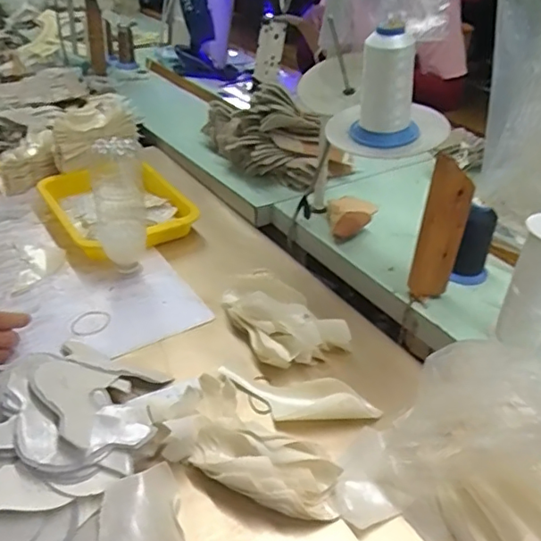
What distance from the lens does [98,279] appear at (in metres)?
0.777

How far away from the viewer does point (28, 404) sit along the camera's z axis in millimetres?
520

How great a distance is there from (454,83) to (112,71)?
2.627 ft

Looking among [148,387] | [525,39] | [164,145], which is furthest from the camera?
[164,145]

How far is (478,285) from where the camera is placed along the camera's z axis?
76.0 cm

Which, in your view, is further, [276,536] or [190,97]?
[190,97]

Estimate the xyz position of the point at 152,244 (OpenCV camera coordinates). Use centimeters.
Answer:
(-17.4, -3.9, 82.3)

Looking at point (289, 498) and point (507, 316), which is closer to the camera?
point (289, 498)

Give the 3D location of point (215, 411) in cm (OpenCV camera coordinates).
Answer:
(-5.7, 14.6, 58.3)

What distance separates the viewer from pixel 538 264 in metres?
0.605

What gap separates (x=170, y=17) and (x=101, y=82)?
23.9cm

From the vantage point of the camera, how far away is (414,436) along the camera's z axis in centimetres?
52.1

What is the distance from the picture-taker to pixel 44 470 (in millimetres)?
481

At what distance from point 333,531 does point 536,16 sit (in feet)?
2.382

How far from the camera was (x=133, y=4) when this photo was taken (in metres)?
2.060

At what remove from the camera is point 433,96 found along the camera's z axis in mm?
1312

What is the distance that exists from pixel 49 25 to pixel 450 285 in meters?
1.214

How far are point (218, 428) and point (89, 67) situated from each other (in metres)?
0.996

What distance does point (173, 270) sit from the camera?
31.57 inches

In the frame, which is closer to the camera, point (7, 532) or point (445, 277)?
point (7, 532)

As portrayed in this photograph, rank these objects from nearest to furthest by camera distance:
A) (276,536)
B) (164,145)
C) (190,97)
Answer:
(276,536) < (164,145) < (190,97)

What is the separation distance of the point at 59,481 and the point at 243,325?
11.05 inches

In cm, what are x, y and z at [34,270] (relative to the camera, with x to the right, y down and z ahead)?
(-33.0, 0.1, 78.3)
